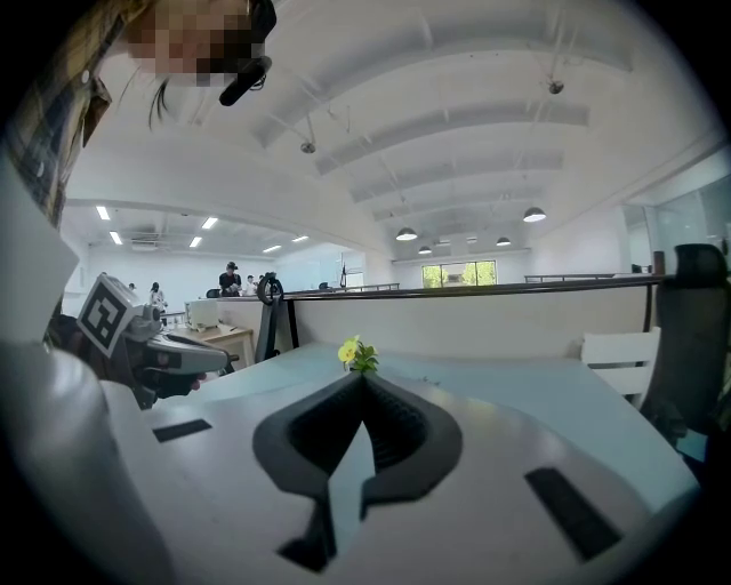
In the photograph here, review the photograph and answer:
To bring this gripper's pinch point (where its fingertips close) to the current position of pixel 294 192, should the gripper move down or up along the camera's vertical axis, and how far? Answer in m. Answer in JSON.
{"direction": "up", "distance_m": 1.968}

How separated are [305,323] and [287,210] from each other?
2.894m

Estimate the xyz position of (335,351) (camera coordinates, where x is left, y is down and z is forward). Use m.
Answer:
(0.145, 0.290, 0.756)

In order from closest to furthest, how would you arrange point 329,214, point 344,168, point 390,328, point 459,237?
point 390,328
point 344,168
point 329,214
point 459,237

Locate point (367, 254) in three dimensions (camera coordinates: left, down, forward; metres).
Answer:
(-0.016, -1.055, 5.252)

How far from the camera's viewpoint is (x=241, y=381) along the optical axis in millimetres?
473

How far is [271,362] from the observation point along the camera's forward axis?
63.8 cm

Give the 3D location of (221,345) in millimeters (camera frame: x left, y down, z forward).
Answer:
(1071, 423, 1006)

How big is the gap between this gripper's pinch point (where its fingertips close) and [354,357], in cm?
32.9

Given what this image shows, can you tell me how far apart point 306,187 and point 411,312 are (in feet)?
12.205

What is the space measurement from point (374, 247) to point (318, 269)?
1925mm

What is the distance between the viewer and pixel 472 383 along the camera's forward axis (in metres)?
0.410

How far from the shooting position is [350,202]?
4459 millimetres

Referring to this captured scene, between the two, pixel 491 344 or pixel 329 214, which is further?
pixel 329 214

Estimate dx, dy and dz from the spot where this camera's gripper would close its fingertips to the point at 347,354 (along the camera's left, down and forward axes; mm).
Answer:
(43, 122, 326)

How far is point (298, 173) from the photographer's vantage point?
9.775 feet

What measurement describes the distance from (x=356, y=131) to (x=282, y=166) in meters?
1.508

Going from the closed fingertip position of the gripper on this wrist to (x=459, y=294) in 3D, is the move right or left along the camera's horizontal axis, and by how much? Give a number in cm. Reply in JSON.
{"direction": "right", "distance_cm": 34.7}

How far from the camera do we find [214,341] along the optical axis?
3.179 ft

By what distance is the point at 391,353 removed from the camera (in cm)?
69.4

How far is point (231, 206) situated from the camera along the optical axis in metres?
2.080

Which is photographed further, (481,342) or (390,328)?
(390,328)

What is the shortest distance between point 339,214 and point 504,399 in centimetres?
458.6

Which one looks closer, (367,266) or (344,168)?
(344,168)

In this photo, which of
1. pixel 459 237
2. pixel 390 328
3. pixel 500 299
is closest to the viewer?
pixel 500 299

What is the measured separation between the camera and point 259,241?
15.834 feet

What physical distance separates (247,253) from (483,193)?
6.941 m
